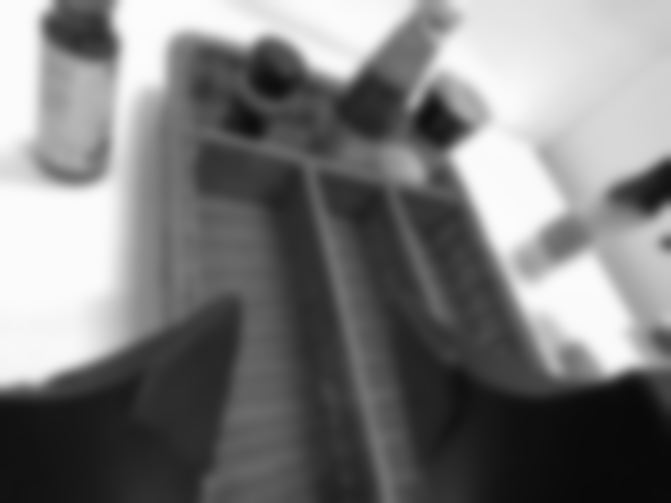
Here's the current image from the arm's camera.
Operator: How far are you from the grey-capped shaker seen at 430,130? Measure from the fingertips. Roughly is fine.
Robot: 25 centimeters
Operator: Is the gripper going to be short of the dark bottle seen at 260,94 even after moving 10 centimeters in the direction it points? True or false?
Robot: true
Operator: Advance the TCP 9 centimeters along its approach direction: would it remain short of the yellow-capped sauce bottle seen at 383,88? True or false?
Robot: true
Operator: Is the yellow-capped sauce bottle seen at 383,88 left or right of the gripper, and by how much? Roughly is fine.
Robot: 5 centimeters to the right
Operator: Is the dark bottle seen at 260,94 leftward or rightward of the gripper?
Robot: left
